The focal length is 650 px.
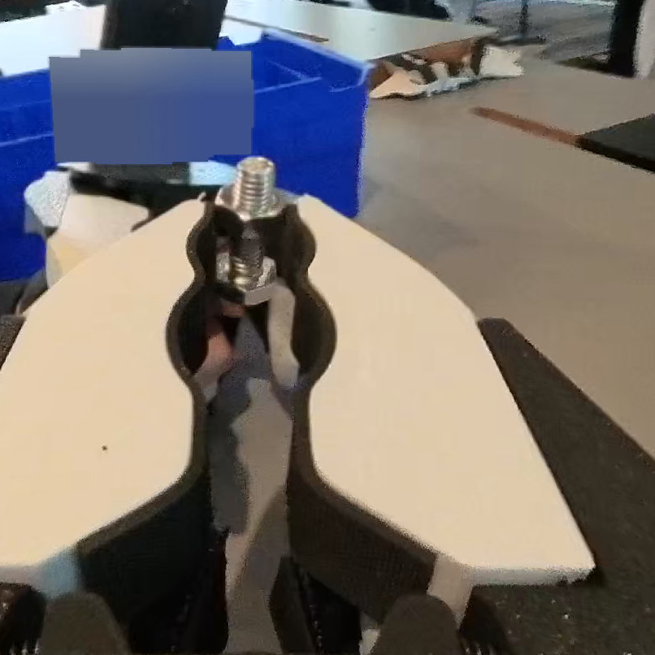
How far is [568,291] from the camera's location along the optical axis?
359 mm

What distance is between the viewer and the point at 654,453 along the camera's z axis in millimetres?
266

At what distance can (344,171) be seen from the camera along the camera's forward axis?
42.3 centimetres

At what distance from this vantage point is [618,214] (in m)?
0.429

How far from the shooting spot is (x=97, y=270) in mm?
99

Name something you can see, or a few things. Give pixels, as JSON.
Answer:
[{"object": "upright bolt", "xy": [252, 176]}]

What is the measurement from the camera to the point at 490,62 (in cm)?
71.6

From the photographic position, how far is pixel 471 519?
0.071 m
